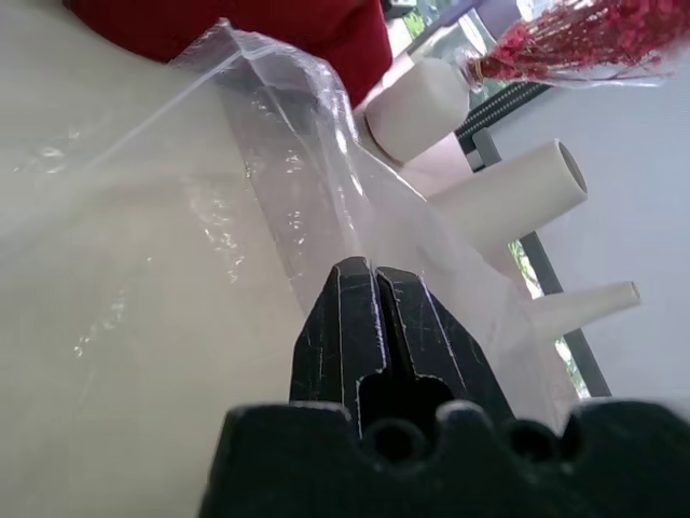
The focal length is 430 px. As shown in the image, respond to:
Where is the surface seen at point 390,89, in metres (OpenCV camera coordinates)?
(0.041, -0.132, 0.332)

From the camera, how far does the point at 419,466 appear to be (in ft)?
0.176

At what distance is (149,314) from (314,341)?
133 millimetres

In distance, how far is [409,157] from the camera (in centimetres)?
36.8

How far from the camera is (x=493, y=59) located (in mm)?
319

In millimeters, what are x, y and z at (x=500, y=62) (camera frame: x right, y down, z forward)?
(121, -146, 315)

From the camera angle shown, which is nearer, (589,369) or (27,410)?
(27,410)

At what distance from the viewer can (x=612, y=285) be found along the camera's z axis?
31.5 cm

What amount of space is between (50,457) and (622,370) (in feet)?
2.254

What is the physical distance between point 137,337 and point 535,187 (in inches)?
9.88

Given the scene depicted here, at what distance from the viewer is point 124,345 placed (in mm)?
168

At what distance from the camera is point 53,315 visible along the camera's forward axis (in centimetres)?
15.5

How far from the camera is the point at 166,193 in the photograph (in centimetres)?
20.8

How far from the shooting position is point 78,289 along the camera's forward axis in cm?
16.4

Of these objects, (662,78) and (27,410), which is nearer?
(27,410)

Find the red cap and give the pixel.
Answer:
(270, 32)

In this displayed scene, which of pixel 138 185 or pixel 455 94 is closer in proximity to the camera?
pixel 138 185

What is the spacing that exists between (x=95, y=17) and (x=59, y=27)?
1.8cm

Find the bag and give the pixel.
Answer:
(270, 162)
